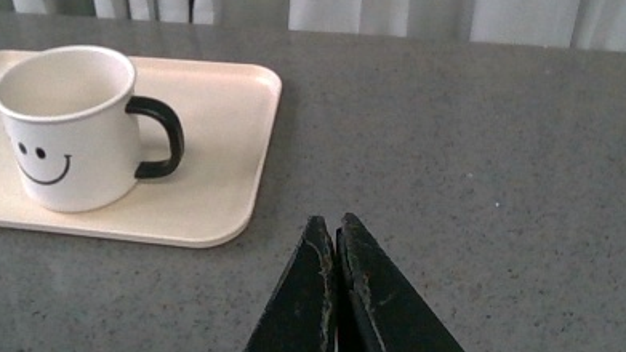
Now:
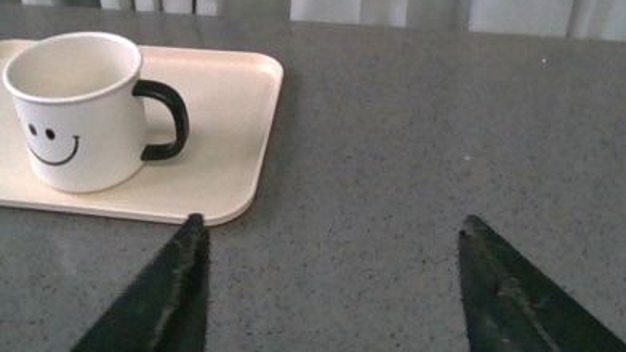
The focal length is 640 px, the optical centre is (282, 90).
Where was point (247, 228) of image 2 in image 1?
[244, 249]
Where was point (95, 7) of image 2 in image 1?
[90, 15]
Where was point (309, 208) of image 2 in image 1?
hidden
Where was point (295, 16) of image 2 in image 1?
[294, 26]
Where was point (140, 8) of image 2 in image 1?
[135, 17]
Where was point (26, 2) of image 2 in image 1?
[20, 10]
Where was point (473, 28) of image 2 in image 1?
[475, 38]
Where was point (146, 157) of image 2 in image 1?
[140, 175]
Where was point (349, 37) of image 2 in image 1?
[349, 47]
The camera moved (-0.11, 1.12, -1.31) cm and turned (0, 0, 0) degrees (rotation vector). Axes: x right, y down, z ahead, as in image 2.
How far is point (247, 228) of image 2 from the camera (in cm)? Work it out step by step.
Same point in image 1: (244, 249)
Lens distortion: small
Without the rotation = (244, 249) rotated by (0, 0, 0) degrees = (244, 249)
Shift in y = 249 − 228 = 21 px
Pixels from centre = 249 − 90 = 159 px
Depth = (focal length × move down − pixels from centre × move ahead) / shift = (640 × 1.12 − 159 × (-1.31)) / 21 = (716.8 − (-208.29)) / 21 = 925.09 / 21 = 44.1 cm
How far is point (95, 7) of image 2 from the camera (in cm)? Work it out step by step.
Same point in image 1: (90, 15)
Lens distortion: small
Without the rotation = (90, 15) rotated by (0, 0, 0) degrees = (90, 15)
Shift in y = 15 − 7 = 8 px, too small to triangulate
Estimated depth ≈ 76.9 cm
